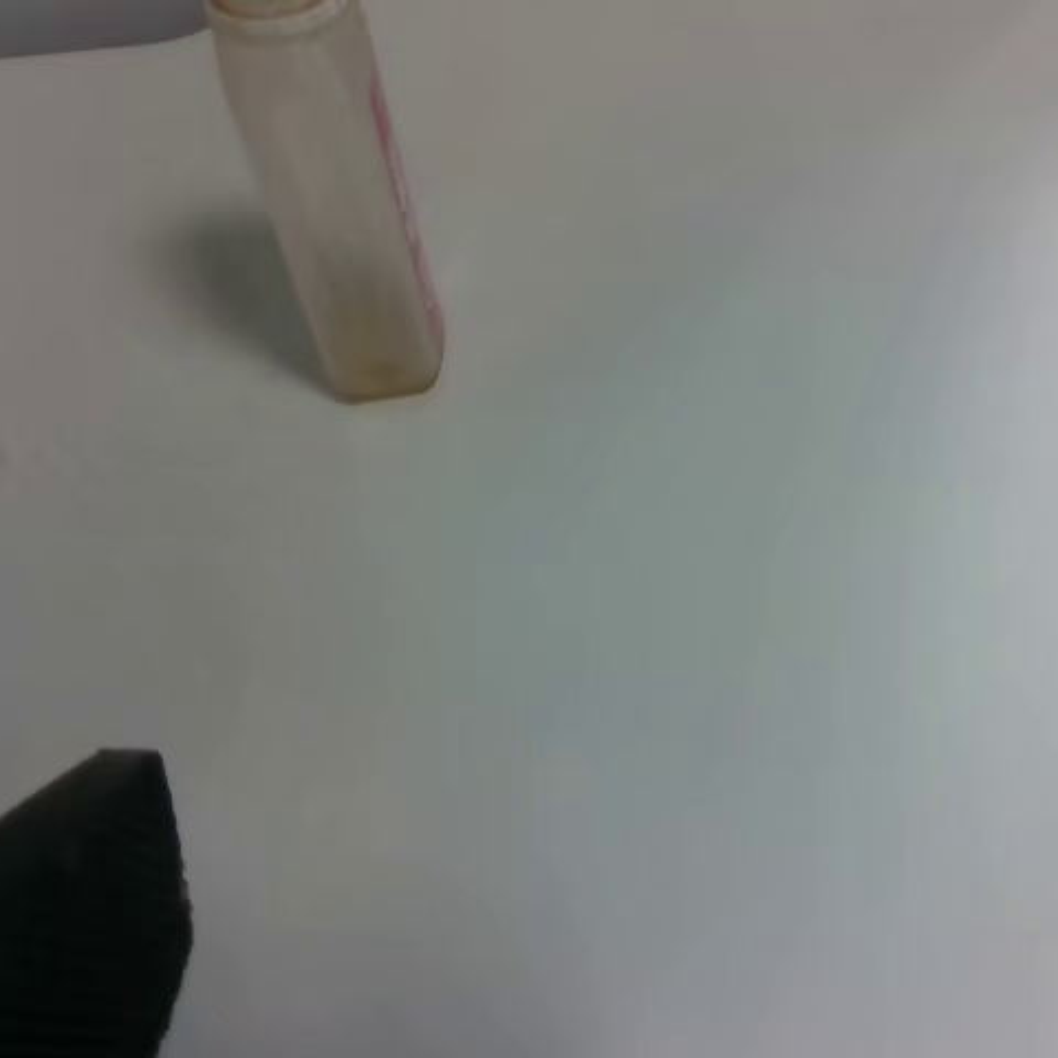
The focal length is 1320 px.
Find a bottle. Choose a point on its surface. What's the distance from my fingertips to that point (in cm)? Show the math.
Where the fingertips would meet: pixel (734, 878), depth ≈ 12.0 cm
Bottle: pixel (298, 67), depth ≈ 35.9 cm
Ahead = object depth - fingertip depth = 35.9 - 12.0 = 23.9 cm
Right of the fingertips ≈ -10.8 cm
Down from the fingertips ≈ -15.7 cm
Total distance = sqrt(ahead^2 + right^2 + down^2) = sqrt(23.9^2 + (-10.8)^2 + (-15.7)^2) = 30.6 cm
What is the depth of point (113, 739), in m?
0.384
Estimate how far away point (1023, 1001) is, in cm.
33.1
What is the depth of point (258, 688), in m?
0.393
